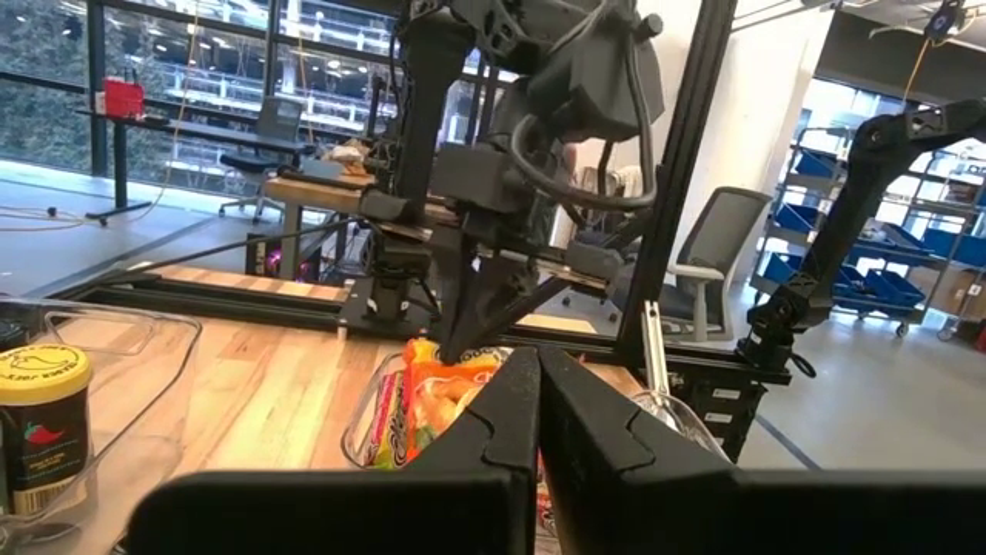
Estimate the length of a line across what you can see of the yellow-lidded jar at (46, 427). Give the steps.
Real size ≈ 9.9 cm
Opposite edges: (46, 344), (46, 507)
Size in the image = 507 - 344 = 163 px
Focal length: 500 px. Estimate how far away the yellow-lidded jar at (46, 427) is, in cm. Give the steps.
Depth = focal length * real size / size in the image = 500 * 9.9 / 163 = 30.4 cm
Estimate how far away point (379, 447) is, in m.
0.308
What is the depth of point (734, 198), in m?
2.377
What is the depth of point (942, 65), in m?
3.957
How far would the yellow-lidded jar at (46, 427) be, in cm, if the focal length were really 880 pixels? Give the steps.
Depth = focal length * real size / size in the image = 880 * 9.9 / 163 = 53.4 cm
